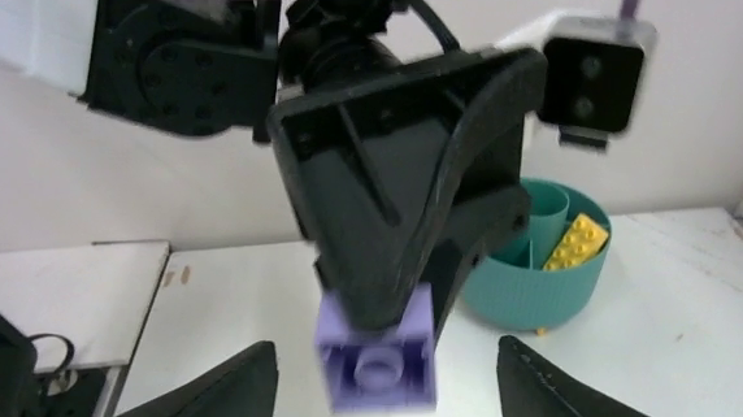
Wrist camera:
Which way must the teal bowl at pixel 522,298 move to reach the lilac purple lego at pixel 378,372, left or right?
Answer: Left
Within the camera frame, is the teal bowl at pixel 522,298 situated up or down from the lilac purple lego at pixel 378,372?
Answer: Up
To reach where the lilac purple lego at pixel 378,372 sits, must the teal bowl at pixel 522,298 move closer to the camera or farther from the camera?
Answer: Closer
